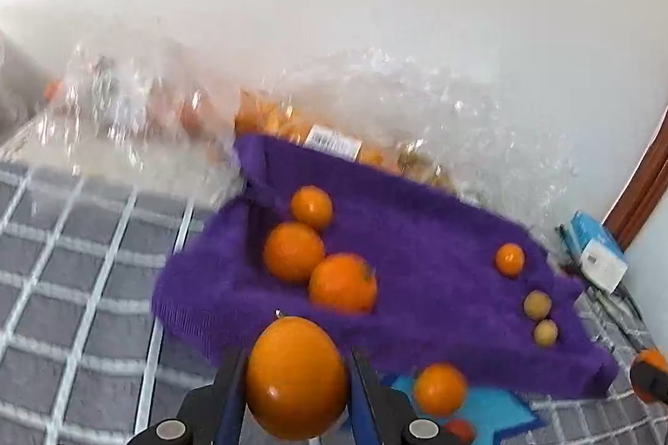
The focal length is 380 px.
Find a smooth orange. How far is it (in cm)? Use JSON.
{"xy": [298, 377], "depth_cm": 9.9}
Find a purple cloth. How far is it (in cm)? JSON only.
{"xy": [425, 227], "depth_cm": 36.8}
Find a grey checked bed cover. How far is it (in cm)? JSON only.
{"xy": [10, 301], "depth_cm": 16.7}
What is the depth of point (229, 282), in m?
0.179
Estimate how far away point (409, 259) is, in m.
0.314
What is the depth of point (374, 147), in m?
0.413
